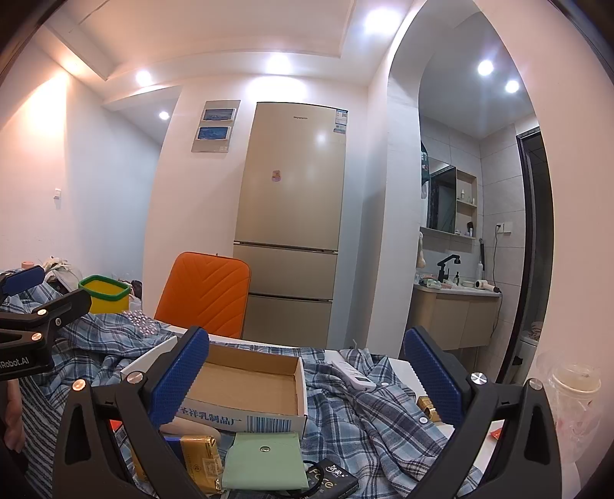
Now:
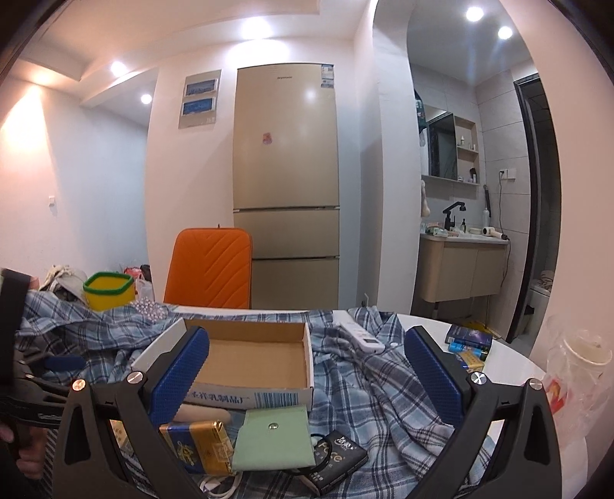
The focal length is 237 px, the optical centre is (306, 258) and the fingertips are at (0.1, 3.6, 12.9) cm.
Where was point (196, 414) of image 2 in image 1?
[188, 428]
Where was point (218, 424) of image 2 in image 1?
[211, 440]
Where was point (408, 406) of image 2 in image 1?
[399, 440]
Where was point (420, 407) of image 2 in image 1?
[410, 441]
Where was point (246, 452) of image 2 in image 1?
[236, 471]
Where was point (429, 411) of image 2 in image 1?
[419, 445]
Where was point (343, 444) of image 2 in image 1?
[334, 471]
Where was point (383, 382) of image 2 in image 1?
[373, 417]
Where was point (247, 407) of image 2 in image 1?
[237, 429]
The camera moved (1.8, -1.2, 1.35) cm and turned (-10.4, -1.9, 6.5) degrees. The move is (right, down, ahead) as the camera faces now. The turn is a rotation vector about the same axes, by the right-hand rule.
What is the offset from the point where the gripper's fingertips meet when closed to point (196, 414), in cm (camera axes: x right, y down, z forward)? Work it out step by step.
In image 1: (188, 428)
Lens distortion: too large to triangulate
Depth by eye ≈ 19.6 cm
Right of the camera ≈ -12.1 cm
Down from the camera ≈ 17.0 cm
Offset = (right, down, depth) - fingertips = (-12.1, 17.0, 19.6) - (0.1, 3.6, 12.9) = (-12.2, 13.4, 6.7) cm
Between the fingers? no
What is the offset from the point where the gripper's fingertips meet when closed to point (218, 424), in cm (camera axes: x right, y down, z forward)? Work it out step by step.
In image 1: (211, 440)
Lens distortion: too large to triangulate
Depth by eye ≈ 15.4 cm
Right of the camera ≈ -7.6 cm
Down from the camera ≈ 14.1 cm
Offset = (right, down, depth) - fingertips = (-7.6, 14.1, 15.4) - (0.1, 3.6, 12.9) = (-7.7, 10.5, 2.5) cm
Between the fingers? no
